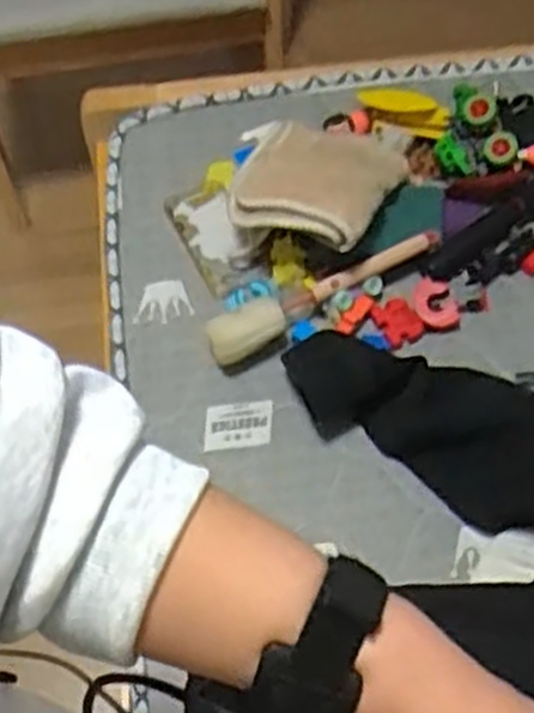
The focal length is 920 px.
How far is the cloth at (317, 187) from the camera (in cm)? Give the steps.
Opposite edges: (238, 169), (383, 202)
True size: about 15.3 cm
Apparent size = sqrt((383 - 238)^2 + (202 - 169)^2) = 149 px
Depth = focal length * true size / apparent size = 920 * 15.3 / 149 = 94.5 cm
